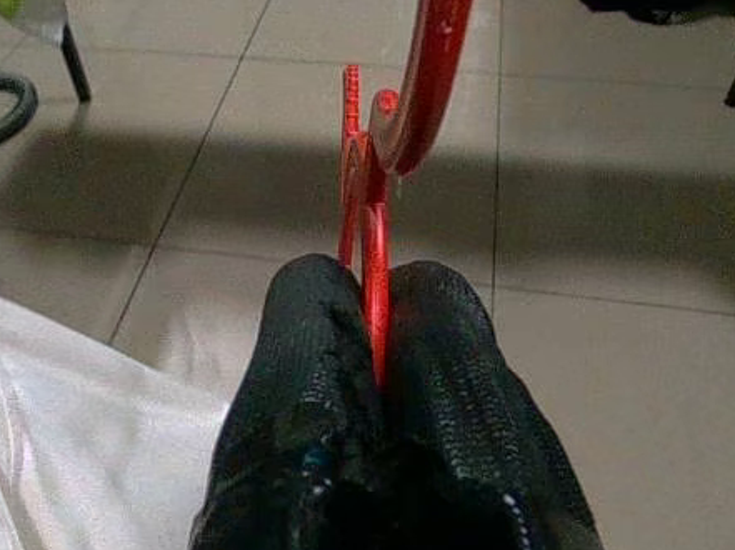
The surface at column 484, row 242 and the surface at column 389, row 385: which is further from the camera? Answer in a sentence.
The farther one is the surface at column 484, row 242.
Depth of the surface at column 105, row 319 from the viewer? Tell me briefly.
100.4 cm, roughly.
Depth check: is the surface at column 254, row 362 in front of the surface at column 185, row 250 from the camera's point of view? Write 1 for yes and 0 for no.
1
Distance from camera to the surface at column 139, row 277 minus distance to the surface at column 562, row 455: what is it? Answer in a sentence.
The surface at column 139, row 277 is 98.1 cm farther back.
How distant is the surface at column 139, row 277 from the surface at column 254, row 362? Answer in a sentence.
That's roughly 104.0 cm.
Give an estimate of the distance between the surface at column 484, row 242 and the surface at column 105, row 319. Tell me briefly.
Around 60.3 cm, point to point.
